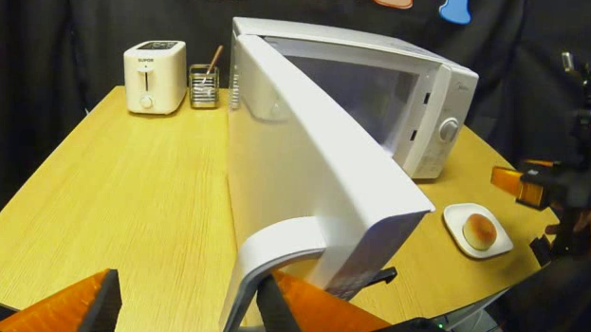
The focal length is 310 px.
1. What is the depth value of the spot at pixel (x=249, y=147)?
About 28.8 cm.
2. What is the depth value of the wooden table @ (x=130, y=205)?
About 35.9 cm.
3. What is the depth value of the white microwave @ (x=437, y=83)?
About 45.7 cm.
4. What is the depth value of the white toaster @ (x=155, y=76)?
About 54.1 cm.
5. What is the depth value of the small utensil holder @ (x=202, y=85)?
About 65.8 cm.
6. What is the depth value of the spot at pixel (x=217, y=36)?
About 74.8 cm.
